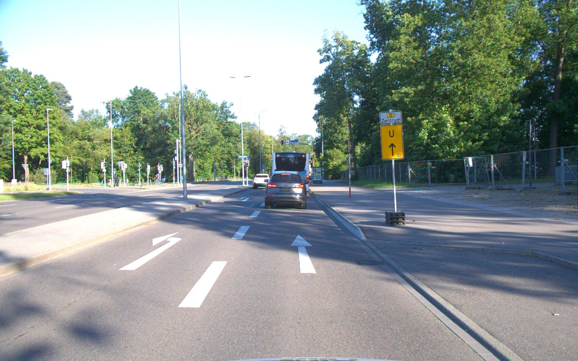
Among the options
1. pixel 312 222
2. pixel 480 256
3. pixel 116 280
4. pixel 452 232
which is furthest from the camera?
pixel 312 222

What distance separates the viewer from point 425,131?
137 ft

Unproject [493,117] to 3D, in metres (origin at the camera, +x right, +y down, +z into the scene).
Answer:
(16.82, -4.85, 40.94)

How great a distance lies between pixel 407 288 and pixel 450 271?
4.11ft

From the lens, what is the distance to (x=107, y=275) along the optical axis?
726 centimetres

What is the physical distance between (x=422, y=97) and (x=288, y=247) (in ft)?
129

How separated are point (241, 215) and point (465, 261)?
418 inches

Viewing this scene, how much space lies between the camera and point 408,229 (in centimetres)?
1218

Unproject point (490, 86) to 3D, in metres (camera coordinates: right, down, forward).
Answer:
(16.66, -7.34, 41.22)

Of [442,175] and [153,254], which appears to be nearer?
[153,254]

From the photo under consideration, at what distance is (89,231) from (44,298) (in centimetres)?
612

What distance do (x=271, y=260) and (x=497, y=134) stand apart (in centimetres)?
3558

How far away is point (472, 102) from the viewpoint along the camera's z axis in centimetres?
4137

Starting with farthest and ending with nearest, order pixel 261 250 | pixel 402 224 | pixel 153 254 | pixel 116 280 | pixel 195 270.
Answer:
pixel 402 224 → pixel 261 250 → pixel 153 254 → pixel 195 270 → pixel 116 280

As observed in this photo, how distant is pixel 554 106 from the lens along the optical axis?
1710 inches

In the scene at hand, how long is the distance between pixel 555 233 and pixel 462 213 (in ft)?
16.6

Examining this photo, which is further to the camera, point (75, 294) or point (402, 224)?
point (402, 224)

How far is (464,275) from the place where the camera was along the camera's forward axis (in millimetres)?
7300

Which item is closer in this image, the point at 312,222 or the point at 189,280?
the point at 189,280

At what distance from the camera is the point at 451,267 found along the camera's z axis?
7.93m

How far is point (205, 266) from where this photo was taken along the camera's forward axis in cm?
812

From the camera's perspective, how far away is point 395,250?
986 centimetres

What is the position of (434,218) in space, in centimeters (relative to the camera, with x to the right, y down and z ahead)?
(404, 113, 1397)
